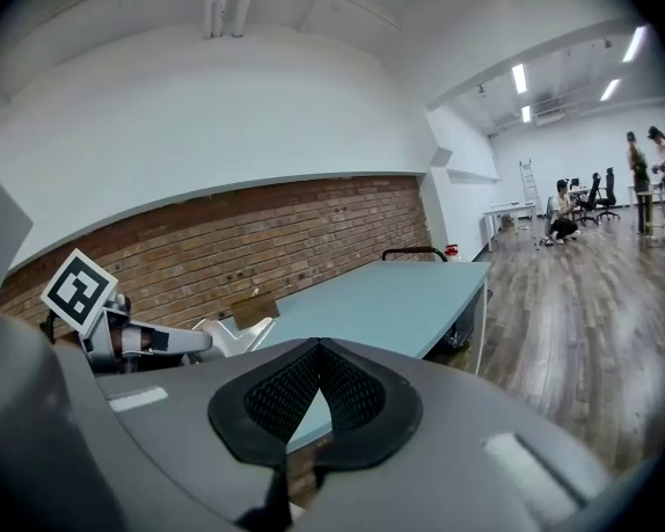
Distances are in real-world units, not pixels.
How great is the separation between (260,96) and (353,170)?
2.530ft

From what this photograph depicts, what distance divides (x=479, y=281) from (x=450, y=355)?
0.85 meters

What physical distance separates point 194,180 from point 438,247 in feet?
6.95

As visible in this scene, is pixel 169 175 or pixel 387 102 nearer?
pixel 169 175

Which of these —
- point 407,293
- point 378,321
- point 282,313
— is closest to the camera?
point 378,321

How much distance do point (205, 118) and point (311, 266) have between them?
105.2 centimetres

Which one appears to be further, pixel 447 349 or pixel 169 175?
pixel 447 349

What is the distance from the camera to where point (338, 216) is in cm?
118.1

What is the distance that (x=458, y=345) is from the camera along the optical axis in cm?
96.9

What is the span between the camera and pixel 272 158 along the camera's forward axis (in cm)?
80.5

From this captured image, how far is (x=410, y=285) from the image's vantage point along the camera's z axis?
2.382ft

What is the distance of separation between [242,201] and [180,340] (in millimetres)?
909

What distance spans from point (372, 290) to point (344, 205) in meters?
0.69

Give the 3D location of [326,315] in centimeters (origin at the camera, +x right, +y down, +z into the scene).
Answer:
(-2.3, 19.1, 65.8)

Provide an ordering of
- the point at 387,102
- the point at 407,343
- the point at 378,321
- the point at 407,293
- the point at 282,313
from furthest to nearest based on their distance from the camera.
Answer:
1. the point at 387,102
2. the point at 282,313
3. the point at 407,293
4. the point at 378,321
5. the point at 407,343

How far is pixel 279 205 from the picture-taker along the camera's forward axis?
972 millimetres

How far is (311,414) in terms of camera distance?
267 millimetres

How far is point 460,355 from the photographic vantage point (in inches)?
41.42

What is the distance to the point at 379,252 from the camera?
1.38 meters

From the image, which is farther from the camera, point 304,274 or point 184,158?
point 304,274

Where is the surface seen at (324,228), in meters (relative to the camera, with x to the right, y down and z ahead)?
(-0.048, -0.244, 1.129)

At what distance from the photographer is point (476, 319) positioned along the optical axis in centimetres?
72.8

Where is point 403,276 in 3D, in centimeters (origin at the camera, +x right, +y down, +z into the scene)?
(36.0, 5.5, 85.8)
